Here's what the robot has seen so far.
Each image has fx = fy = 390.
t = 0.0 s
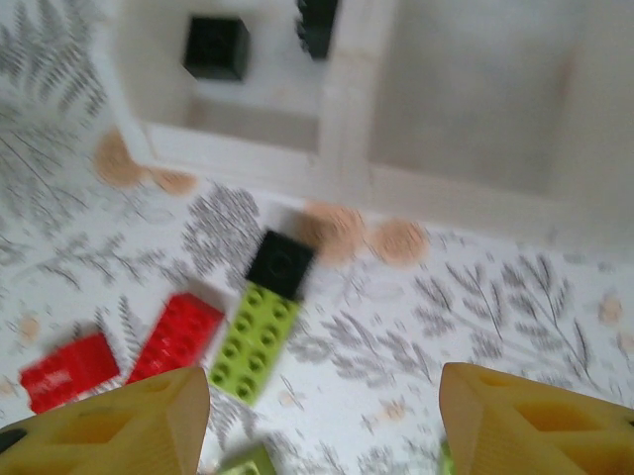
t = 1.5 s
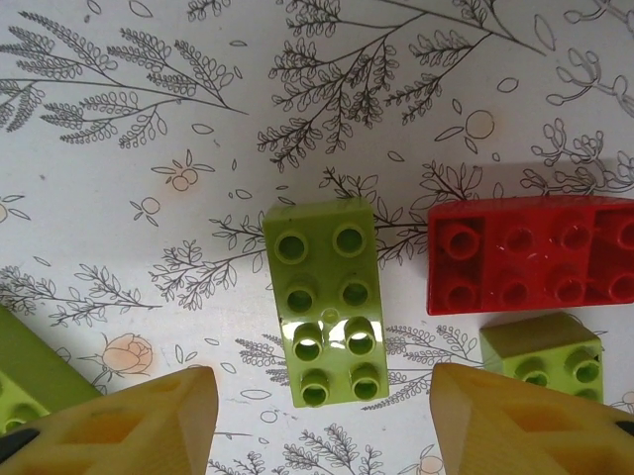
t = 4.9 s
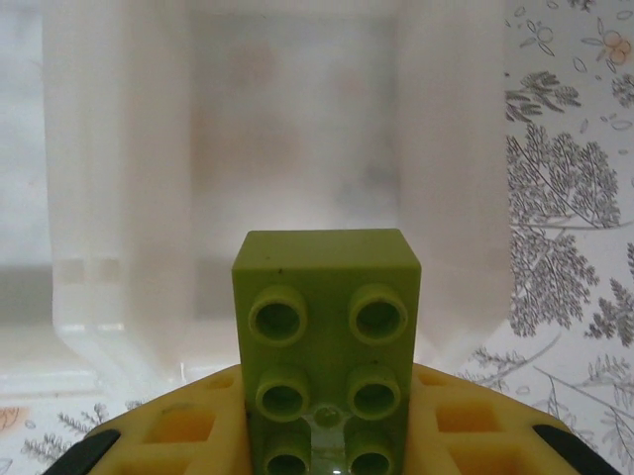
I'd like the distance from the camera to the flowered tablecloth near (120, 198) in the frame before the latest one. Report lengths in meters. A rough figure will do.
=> 0.13 metres
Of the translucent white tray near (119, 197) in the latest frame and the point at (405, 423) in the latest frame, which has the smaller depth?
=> The point at (405, 423) in the latest frame
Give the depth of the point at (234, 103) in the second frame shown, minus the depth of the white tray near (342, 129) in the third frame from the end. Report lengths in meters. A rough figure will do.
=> -0.05 metres
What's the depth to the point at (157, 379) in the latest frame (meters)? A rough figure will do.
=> 0.13 metres
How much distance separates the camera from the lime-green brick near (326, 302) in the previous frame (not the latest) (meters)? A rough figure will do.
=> 0.12 metres
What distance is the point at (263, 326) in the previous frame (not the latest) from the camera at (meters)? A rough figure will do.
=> 0.14 metres
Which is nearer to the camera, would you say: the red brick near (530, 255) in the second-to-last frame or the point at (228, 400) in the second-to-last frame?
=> The red brick near (530, 255) in the second-to-last frame
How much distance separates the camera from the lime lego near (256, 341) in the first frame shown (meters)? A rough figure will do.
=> 0.22 metres
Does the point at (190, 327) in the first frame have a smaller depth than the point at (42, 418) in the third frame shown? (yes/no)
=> No
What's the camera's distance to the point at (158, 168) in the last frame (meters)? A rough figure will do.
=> 0.13 metres
